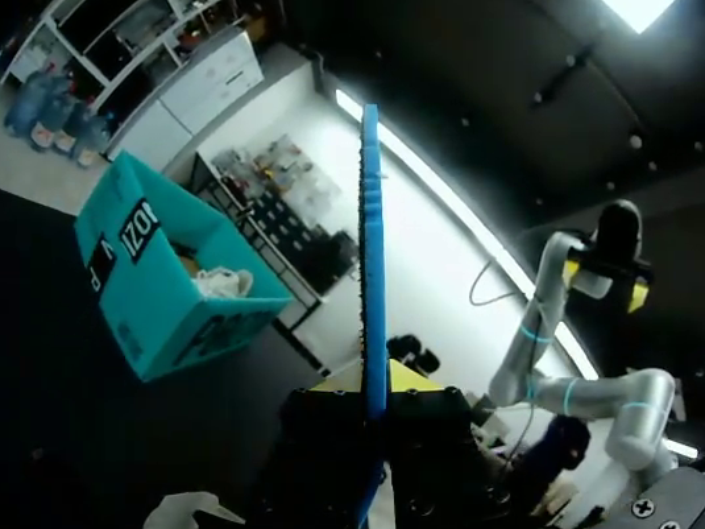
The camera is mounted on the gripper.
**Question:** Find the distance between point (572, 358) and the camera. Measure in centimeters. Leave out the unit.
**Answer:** 287

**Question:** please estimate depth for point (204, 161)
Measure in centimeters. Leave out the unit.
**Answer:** 291

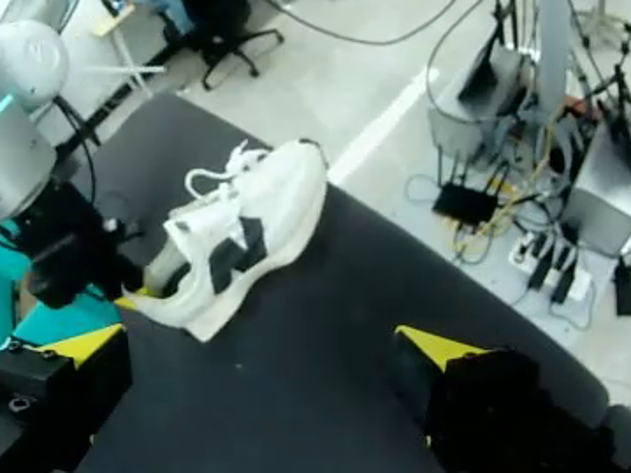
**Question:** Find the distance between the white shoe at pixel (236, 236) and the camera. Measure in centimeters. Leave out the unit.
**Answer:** 41

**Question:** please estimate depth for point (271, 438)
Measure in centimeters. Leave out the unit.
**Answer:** 39

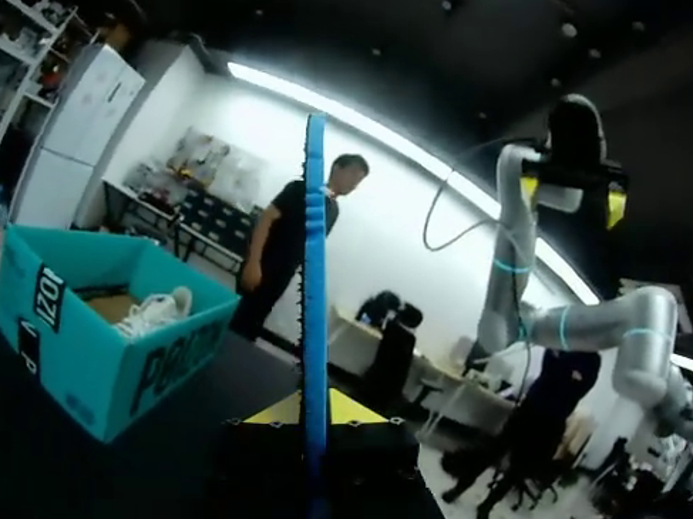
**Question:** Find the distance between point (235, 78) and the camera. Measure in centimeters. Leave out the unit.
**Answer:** 316

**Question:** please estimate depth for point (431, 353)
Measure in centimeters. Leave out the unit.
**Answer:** 327

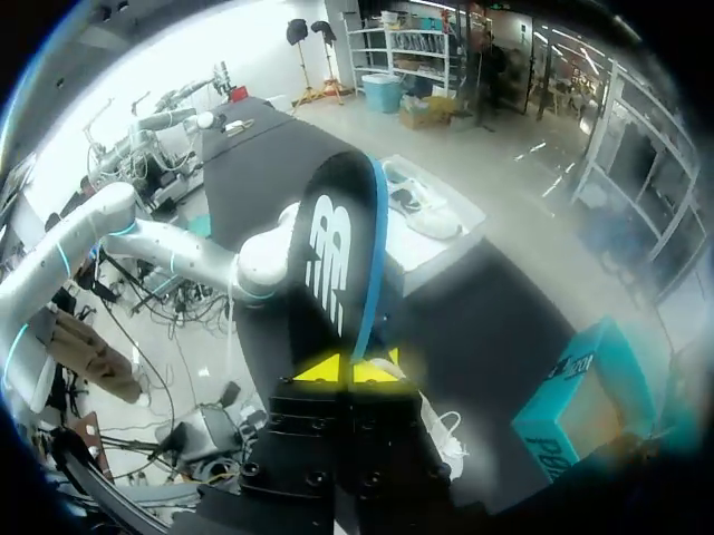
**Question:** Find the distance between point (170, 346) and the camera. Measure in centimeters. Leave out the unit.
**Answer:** 134

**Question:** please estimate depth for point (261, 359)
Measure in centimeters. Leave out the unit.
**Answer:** 48

